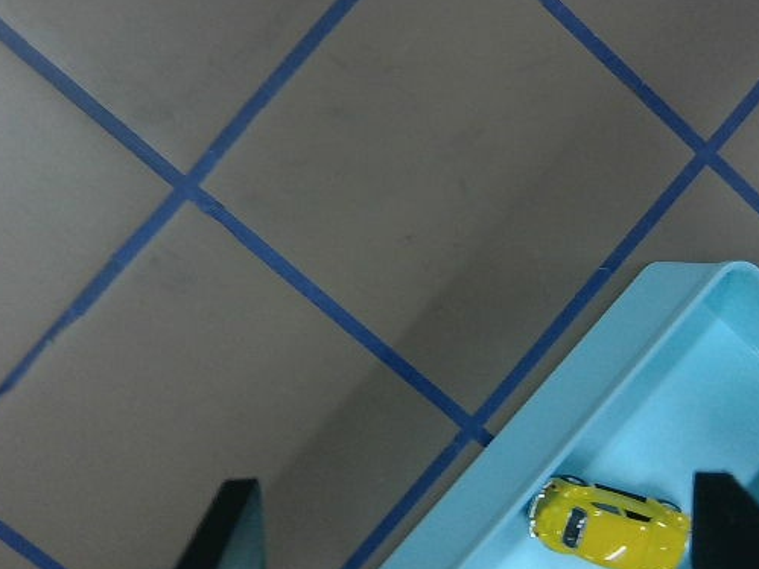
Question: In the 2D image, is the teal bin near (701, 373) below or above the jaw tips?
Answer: above

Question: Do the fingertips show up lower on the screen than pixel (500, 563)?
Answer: no

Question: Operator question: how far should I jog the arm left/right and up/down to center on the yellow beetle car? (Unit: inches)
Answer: right: 4.5 in; down: 5.9 in

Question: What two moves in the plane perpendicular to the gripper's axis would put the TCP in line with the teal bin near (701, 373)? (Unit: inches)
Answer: right: 6.9 in; down: 2.5 in

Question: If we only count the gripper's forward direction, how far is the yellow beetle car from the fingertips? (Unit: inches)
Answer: 10.3 in

